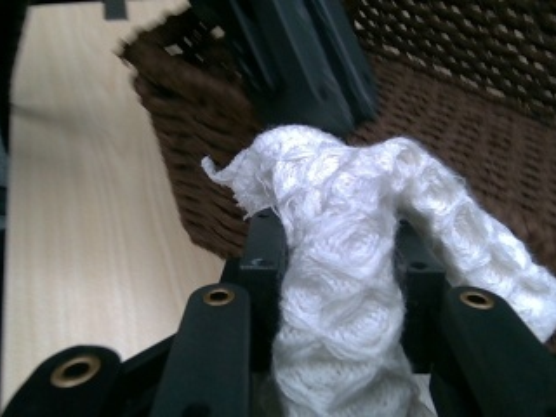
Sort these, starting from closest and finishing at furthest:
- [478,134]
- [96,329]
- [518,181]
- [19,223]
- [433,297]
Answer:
[433,297] < [96,329] < [19,223] < [518,181] < [478,134]

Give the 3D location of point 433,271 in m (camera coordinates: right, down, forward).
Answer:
(0.030, 0.012, 0.071)

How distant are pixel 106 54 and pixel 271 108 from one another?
0.298 m

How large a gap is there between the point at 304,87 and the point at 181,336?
6.1 cm

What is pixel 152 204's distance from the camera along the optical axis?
0.779ft

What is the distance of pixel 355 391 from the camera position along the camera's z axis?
0.068 m

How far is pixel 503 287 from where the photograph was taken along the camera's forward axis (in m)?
0.080

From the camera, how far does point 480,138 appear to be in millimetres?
296

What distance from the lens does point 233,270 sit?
0.085 meters

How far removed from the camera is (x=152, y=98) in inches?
5.59

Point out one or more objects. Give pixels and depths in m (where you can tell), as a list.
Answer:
- basket wall (197,164)
- cloth (337,261): 0.072 m

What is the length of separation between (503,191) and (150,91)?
24.1 centimetres

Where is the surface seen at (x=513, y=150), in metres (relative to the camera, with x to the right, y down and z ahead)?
(0.185, -0.046, 0.291)

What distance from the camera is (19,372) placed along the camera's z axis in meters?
0.175

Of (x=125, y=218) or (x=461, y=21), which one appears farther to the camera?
(x=461, y=21)

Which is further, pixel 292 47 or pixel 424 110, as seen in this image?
pixel 424 110

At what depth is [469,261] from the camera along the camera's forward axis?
8.0 cm

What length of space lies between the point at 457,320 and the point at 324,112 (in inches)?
2.15
